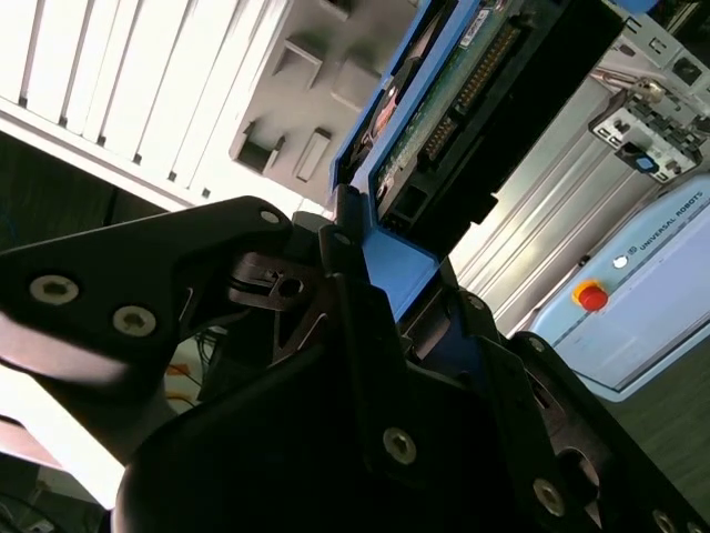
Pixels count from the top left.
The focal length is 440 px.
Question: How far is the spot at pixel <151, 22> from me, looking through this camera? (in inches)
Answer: The spot at pixel <151, 22> sits 16.2 in from the camera.

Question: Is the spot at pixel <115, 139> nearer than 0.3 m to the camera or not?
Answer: No.

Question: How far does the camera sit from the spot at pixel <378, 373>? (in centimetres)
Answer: The distance between the lens and the spot at pixel <378, 373> is 7.8 cm.

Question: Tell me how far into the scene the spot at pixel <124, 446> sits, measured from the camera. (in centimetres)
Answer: Along the camera's viewing axis, the spot at pixel <124, 446> is 6.3 cm out.

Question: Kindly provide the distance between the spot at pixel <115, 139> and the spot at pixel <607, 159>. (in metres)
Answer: The spot at pixel <607, 159> lies at a distance from the spot at pixel <115, 139> of about 0.535 m.

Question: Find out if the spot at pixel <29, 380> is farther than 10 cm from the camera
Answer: No.

